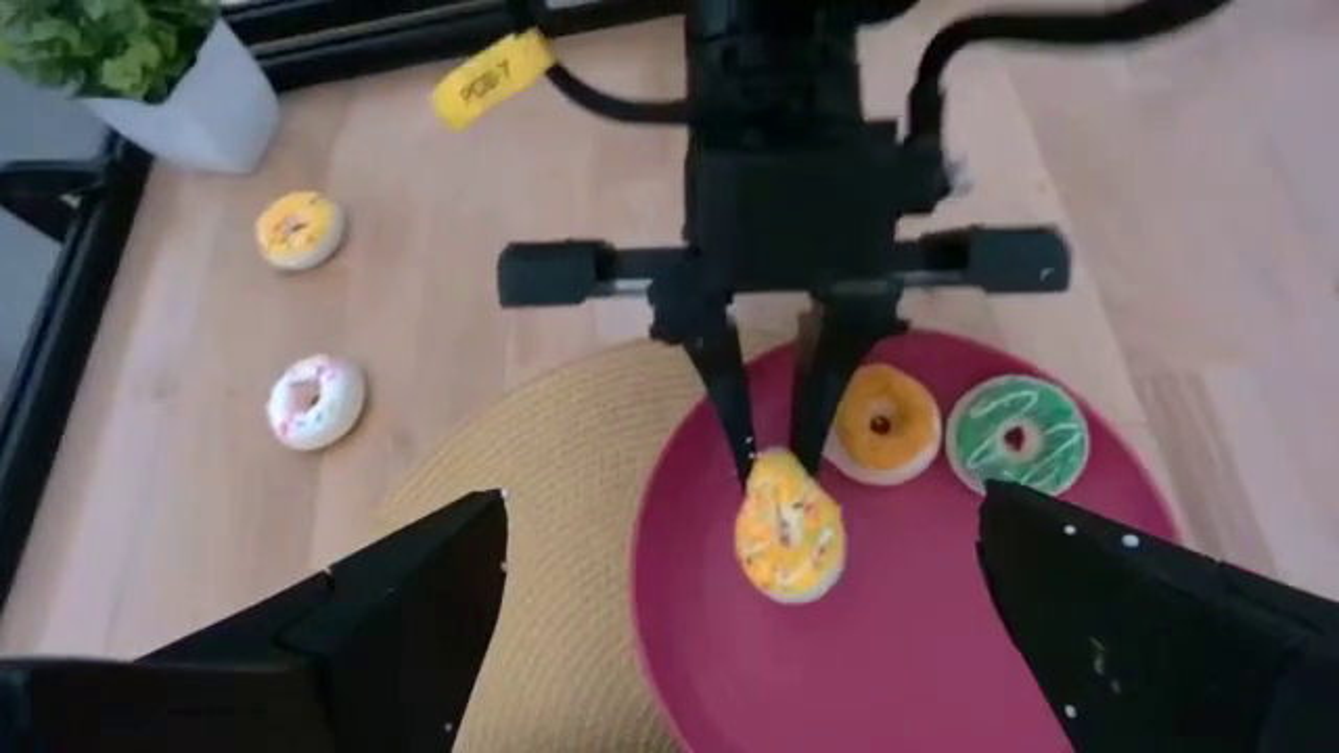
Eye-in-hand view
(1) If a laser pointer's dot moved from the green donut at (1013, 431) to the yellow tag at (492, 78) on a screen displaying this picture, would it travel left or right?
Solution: left
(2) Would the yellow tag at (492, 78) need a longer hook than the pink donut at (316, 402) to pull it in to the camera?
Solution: no
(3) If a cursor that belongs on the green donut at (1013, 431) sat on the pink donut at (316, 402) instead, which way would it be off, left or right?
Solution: left
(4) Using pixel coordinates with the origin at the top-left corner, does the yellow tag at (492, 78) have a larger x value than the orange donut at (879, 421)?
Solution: no
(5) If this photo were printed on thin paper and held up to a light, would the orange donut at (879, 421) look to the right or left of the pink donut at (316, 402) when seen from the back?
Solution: left
